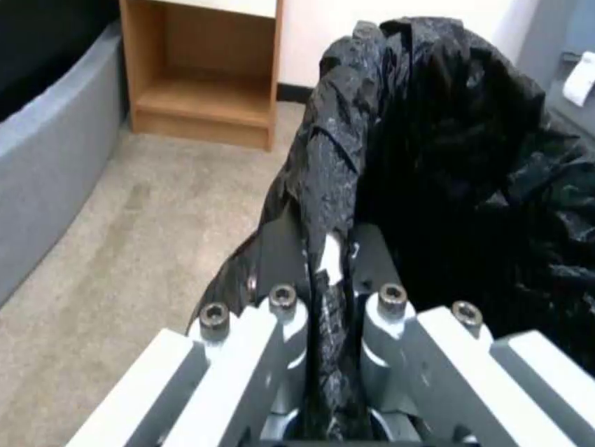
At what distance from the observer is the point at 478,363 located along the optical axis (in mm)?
68

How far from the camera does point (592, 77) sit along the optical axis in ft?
2.824

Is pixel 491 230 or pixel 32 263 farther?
pixel 32 263

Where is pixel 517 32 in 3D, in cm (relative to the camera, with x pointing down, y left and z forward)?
(-48.4, -74.3, 116.8)

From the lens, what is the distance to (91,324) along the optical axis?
0.533 meters

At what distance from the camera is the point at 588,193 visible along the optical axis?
20.1 cm

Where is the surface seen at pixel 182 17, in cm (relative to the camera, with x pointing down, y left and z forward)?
(-51.3, 38.2, 110.7)

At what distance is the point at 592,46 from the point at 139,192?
129.4cm

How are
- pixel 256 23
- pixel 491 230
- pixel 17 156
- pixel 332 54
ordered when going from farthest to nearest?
1. pixel 256 23
2. pixel 17 156
3. pixel 491 230
4. pixel 332 54

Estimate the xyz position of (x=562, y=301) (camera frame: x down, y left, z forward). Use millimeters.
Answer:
(36, -165, 219)

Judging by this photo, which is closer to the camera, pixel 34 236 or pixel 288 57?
pixel 34 236

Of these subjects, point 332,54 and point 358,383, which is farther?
point 332,54

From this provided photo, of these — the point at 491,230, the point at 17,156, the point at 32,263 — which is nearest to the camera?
the point at 491,230

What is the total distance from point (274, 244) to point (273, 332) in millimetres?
32

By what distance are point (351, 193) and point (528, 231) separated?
0.528 feet

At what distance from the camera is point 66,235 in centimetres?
64.8

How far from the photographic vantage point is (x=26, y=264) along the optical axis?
0.564m

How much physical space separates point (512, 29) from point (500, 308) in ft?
3.991

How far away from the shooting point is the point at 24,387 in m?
0.455

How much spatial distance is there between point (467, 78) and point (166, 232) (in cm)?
64.2

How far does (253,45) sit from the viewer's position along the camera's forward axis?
1.148m

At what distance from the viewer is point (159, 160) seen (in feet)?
2.861

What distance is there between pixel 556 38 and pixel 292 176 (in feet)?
4.175
